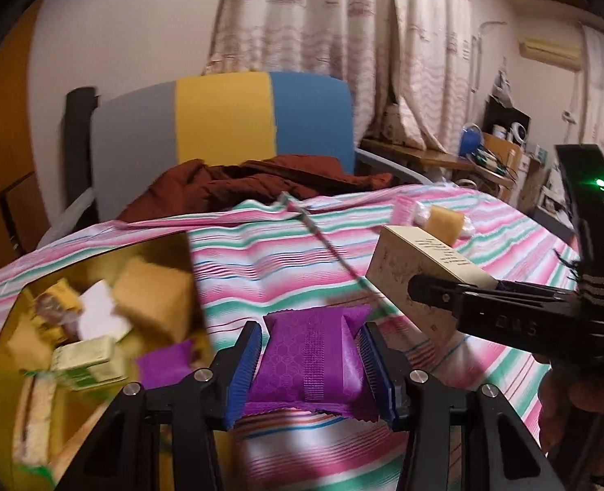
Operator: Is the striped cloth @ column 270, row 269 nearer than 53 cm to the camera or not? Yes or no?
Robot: yes
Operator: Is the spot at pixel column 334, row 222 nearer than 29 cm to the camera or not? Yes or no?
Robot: no
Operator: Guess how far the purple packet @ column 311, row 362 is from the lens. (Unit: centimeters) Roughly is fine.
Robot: roughly 9 cm
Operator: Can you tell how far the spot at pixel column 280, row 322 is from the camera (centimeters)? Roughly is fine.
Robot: roughly 11 cm
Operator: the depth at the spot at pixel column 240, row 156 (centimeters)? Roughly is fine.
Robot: roughly 89 cm
